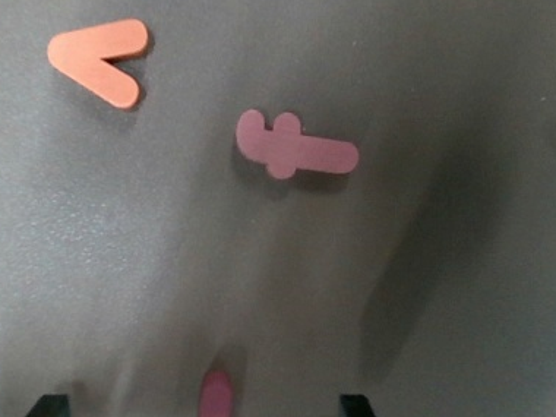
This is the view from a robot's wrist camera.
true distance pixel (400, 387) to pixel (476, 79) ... 9 centimeters.
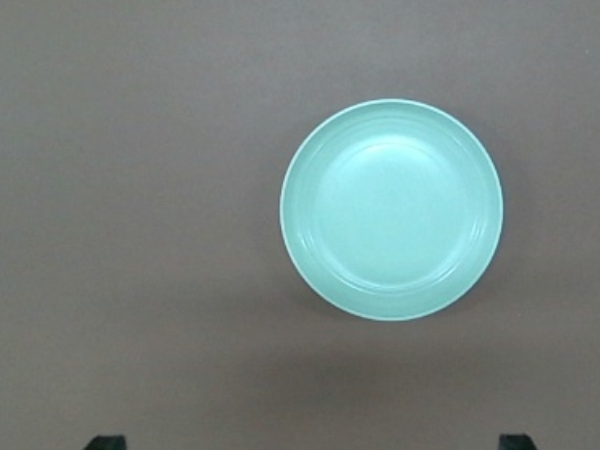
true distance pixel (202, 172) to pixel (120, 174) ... 8 centimeters.
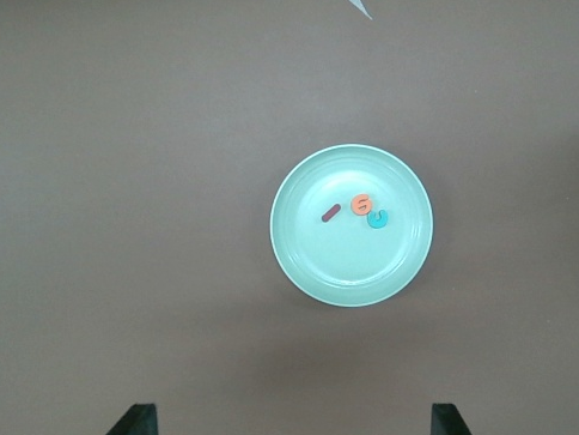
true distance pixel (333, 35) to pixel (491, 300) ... 39 centimeters.
